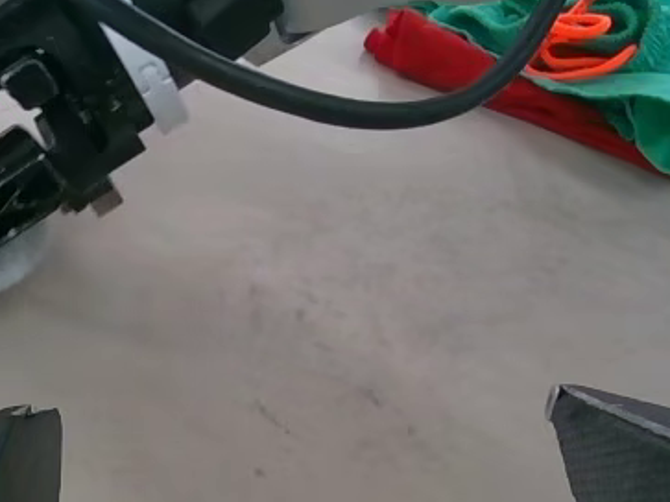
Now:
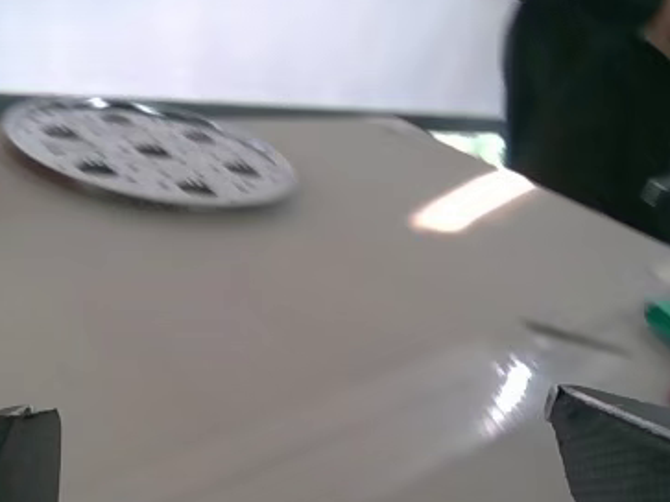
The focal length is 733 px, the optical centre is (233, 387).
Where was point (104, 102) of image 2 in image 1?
out of view
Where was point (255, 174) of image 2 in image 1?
out of view
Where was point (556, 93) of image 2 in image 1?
out of view
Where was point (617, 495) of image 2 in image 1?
on the gripper
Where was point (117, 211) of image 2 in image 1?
out of view
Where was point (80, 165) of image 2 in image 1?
out of view
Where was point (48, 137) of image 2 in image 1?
out of view
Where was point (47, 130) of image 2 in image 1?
out of view
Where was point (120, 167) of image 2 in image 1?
out of view
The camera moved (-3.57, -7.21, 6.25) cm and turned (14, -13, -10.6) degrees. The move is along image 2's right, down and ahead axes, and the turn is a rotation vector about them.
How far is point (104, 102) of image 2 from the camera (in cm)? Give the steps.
Match in image 1: out of view, so can't triangulate
Depth by eye ≈ 62.9 cm
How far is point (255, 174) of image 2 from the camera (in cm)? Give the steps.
Match in image 1: out of view, so can't triangulate
Depth by eye ≈ 57.9 cm
